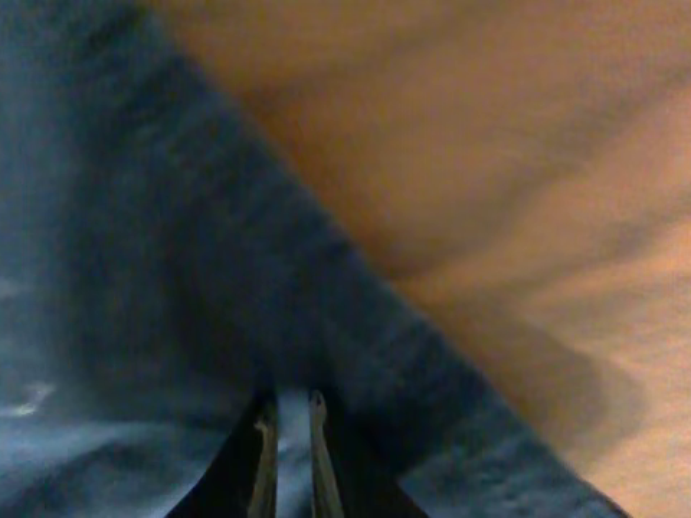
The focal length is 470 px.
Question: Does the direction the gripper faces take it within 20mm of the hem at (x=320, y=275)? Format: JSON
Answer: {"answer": false}

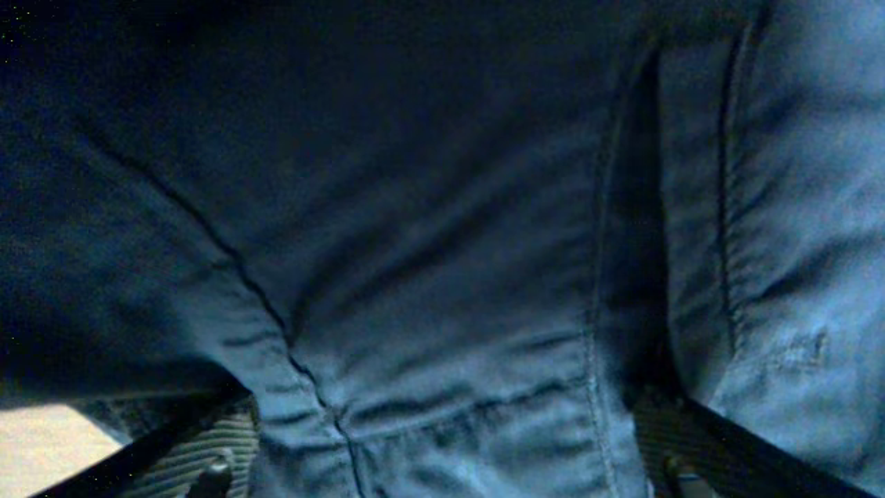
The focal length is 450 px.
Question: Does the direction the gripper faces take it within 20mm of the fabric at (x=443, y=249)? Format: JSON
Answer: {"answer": false}

